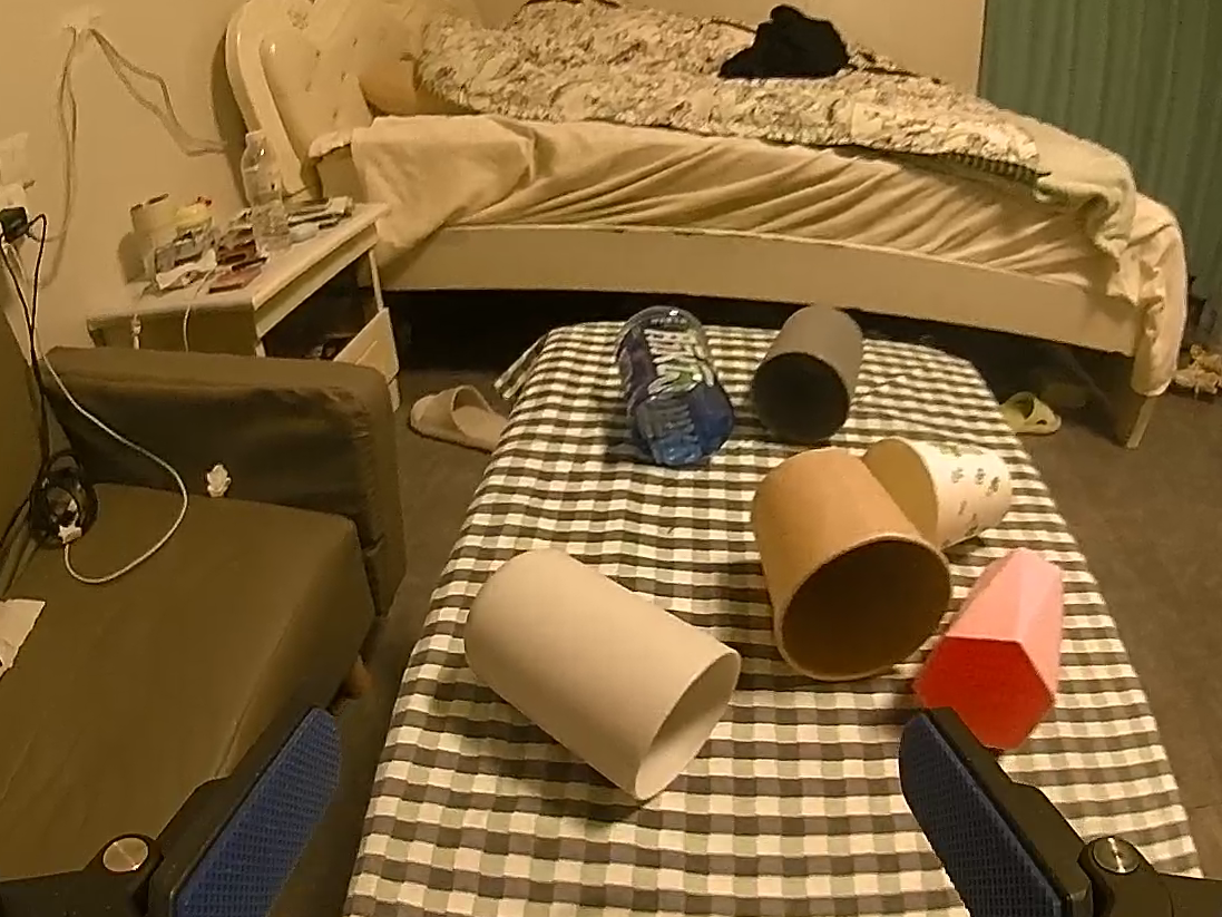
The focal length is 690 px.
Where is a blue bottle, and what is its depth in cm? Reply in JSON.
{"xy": [676, 403], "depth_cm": 42.0}
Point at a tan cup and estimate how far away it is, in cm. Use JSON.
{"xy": [856, 585], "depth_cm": 33.5}
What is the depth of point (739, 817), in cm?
26.7
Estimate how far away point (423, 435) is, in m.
1.382
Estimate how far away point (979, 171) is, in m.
1.087
